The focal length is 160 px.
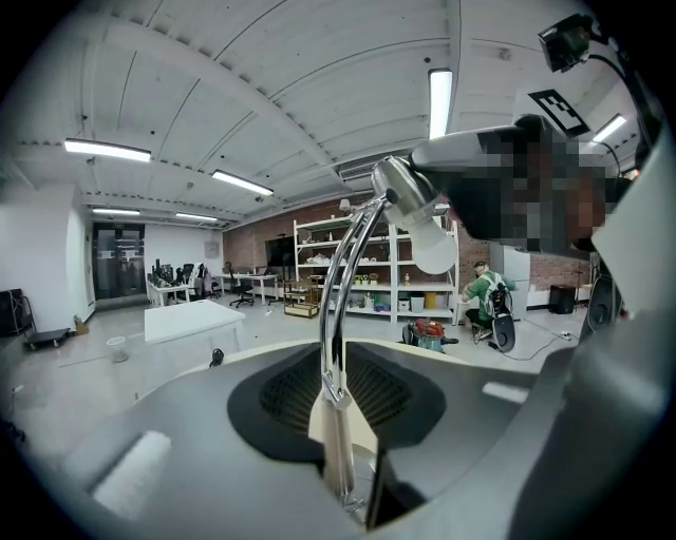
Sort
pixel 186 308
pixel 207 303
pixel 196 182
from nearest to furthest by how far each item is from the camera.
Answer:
pixel 186 308, pixel 207 303, pixel 196 182

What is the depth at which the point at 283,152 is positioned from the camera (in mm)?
2294

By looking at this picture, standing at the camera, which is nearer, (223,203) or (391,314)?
(391,314)

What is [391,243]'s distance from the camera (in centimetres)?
256.8

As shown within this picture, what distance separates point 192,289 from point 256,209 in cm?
327.7

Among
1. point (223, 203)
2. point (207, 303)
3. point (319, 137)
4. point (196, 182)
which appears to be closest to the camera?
point (207, 303)

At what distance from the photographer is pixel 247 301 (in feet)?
13.447

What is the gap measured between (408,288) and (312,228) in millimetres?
2379

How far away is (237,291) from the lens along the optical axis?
12.712ft

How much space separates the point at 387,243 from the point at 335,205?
162.6cm

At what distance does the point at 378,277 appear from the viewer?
10.795 ft

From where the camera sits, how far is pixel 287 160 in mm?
2558

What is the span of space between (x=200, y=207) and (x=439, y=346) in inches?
252.35

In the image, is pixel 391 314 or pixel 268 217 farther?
pixel 268 217

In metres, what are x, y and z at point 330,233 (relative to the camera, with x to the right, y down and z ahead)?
(-0.061, -0.675, 3.190)

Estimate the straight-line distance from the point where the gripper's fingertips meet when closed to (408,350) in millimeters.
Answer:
559

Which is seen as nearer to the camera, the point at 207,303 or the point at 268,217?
the point at 207,303

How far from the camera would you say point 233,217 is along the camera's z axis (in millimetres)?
4988

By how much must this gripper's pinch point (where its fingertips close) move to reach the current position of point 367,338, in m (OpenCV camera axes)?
(0.478, 0.971, 2.027)

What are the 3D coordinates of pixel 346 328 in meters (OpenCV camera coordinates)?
(0.228, 1.016, 2.498)

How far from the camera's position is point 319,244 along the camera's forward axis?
3.173 meters

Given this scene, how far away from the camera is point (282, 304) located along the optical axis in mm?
4036

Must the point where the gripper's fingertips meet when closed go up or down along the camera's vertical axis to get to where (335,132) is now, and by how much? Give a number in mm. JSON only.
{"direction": "up", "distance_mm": 2007}

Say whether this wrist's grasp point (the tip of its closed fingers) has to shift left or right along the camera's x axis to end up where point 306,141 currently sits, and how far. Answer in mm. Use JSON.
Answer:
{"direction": "left", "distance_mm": 383}

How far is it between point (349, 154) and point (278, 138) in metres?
1.232

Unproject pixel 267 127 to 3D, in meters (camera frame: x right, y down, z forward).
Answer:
(-0.884, -1.900, 1.655)

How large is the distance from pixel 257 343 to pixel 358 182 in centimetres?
333.7
